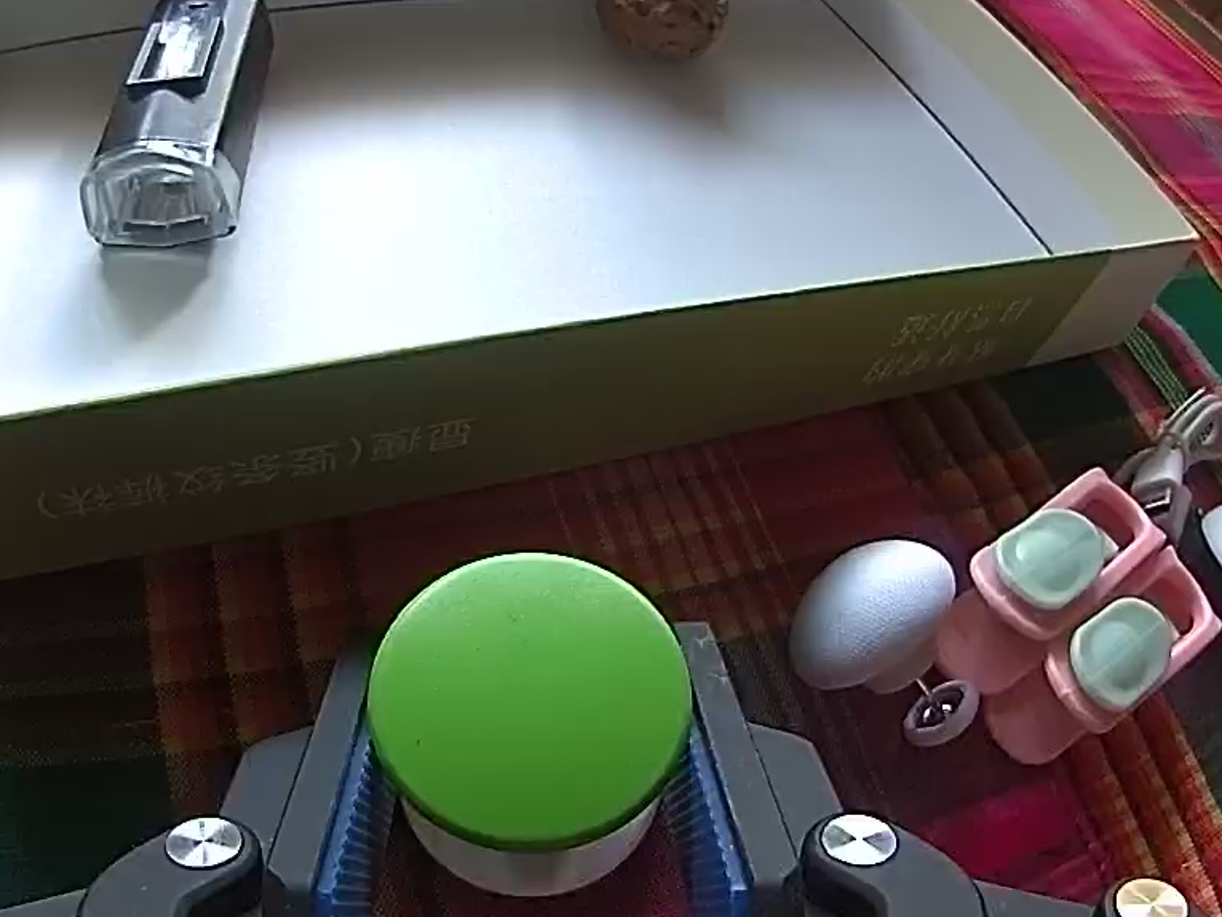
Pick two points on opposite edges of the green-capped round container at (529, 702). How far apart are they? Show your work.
Actual span ≈ 3.3 cm
Edges: (379, 647), (665, 790)
Apparent span = √((665 - 379)² + (790 - 647)²) = 320 px
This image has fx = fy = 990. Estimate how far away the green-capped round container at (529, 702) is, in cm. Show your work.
Depth = focal length · actual span / apparent span = 990 · 3.3 / 320 = 10.2 cm
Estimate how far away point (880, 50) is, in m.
0.254
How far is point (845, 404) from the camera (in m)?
0.167
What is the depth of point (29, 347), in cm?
15.0
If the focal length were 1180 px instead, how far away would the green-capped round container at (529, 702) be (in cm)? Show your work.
Depth = focal length · actual span / apparent span = 1180 · 3.3 / 320 = 12.2 cm
